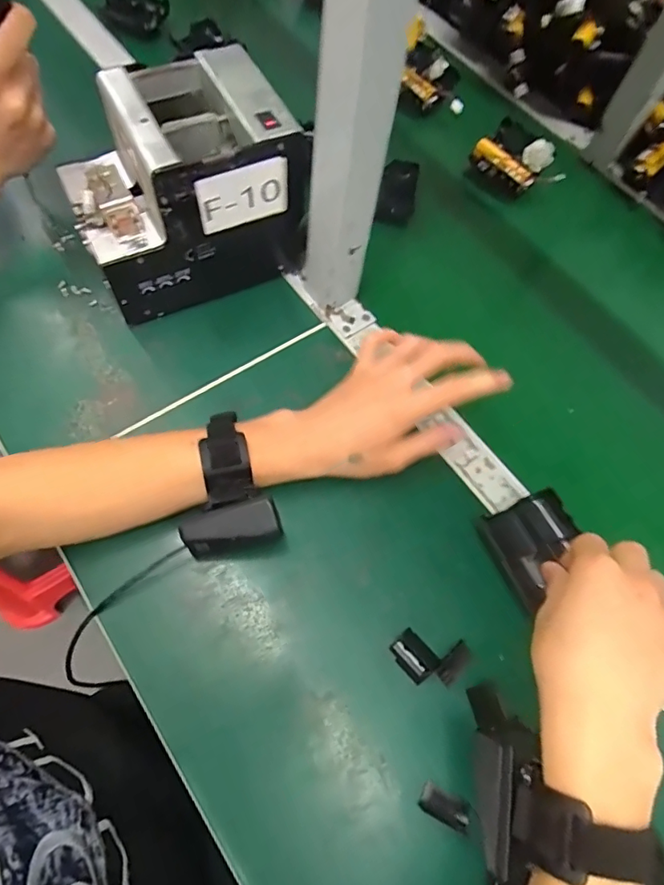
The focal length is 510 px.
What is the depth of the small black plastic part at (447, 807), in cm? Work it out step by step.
Opposite edges: (420, 794), (470, 821)
True size ~ 3.7 cm
Apparent size = sqrt((470 - 420)**2 + (821 - 794)**2) = 57 px
Distance = focal length * true size / apparent size = 510 * 3.7 / 57 = 33.1 cm
